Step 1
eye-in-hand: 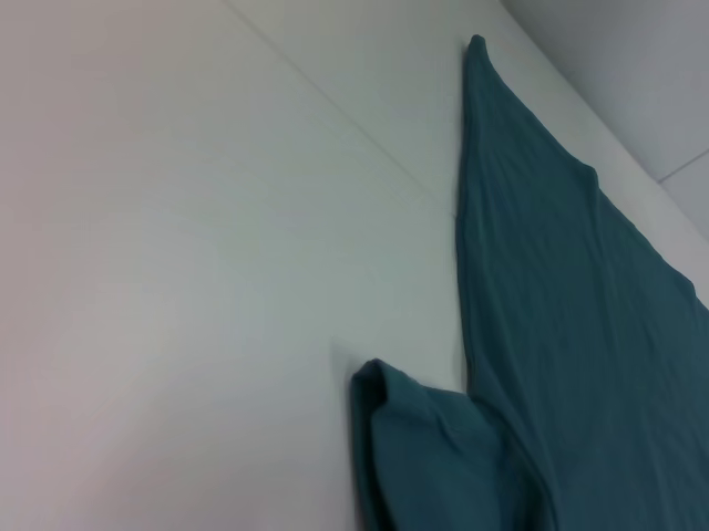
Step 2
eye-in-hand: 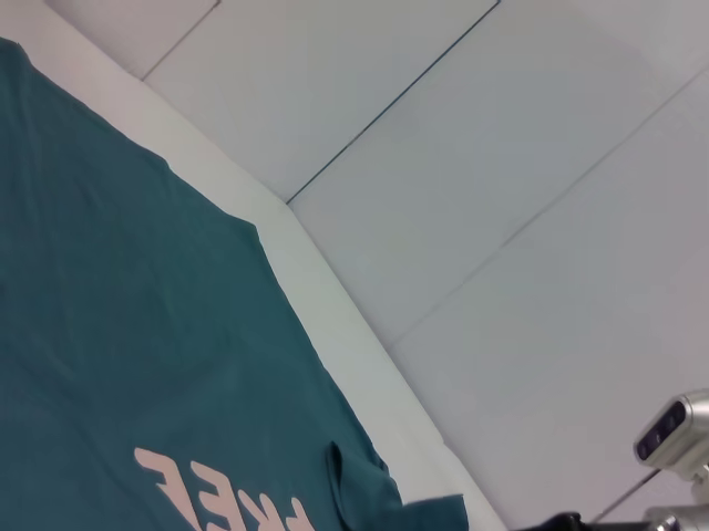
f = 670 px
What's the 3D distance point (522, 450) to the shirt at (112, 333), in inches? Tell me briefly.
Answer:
Somewhere around 26.9 inches.
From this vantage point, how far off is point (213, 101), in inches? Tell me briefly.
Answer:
Roughly 43.4 inches.
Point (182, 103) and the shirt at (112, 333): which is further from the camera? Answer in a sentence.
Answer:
Point (182, 103) is more distant.
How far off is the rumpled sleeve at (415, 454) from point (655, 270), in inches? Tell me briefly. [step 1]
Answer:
Around 20.4 inches, point to point.
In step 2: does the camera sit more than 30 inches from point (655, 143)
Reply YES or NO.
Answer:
YES
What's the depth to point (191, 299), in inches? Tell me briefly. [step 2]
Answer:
Looks like 21.7 inches.
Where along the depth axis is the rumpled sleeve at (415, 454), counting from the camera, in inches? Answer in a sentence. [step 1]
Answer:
The rumpled sleeve at (415, 454) sits about 9.5 inches away.
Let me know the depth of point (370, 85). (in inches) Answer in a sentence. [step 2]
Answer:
Point (370, 85) sits about 48.4 inches away.
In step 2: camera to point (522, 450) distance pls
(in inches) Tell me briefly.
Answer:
Maybe 36.8 inches.
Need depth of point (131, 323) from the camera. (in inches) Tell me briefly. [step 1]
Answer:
Somewhere near 7.3 inches.
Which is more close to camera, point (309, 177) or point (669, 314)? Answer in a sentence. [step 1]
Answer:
I'd say point (309, 177).
